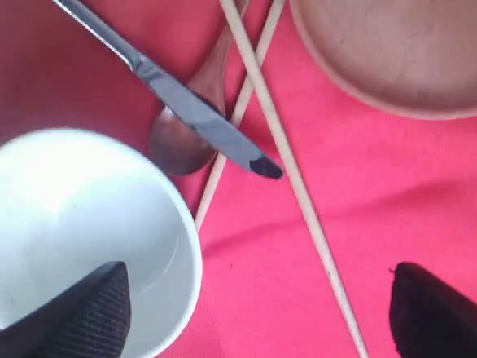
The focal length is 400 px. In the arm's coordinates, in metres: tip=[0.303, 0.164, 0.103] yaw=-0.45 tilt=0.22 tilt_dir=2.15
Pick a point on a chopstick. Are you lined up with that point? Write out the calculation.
Chopstick: at (295, 178)
Spot straight below the gripper: (292, 188)
Error right in the image ≈ 0.002 m
Error up in the image ≈ 0.005 m
Image right, in the arm's axes = (cos(yaw), sin(yaw)) = (cos(-0.45), sin(-0.45)) = (0.900, -0.435)
Image up, in the arm's axes = (-sin(yaw), cos(yaw)) = (0.435, 0.900)
Move = error right * image right + error up * image up = 0.002 * (0.900, -0.435) + 0.005 * (0.435, 0.900) = (0.004, 0.004) m
Goal = tip + move = (0.303, 0.164) + (0.004, 0.004) = (0.307, 0.168) m
Length of the move = sqrt(0.004^2 + 0.004^2) = 0.006 m
Lined up (within 0.02 m)? 0.006 < 0.02, so yes
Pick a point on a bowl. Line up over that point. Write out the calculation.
Bowl: at (73, 228)
Spot straight below the gripper: (292, 188)
Error right in the image ≈ -0.129 m
Error up in the image ≈ -0.031 m
Image right, in the arm's axes = (cos(yaw), sin(yaw)) = (cos(-0.45), sin(-0.45)) = (0.900, -0.435)
Image up, in the arm's axes = (-sin(yaw), cos(yaw)) = (0.435, 0.900)
Move = error right * image right + error up * image up = -0.129 * (0.900, -0.435) + (-0.031) * (0.435, 0.900) = (-0.130, 0.028) m
Goal = tip + move = (0.303, 0.164) + (-0.130, 0.028) = (0.173, 0.192) m
Length of the move = sqrt((-0.130)^2 + 0.028^2) = 0.133 m
Lined up before the move (within 0.02 m)? 0.133 >= 0.02, so no
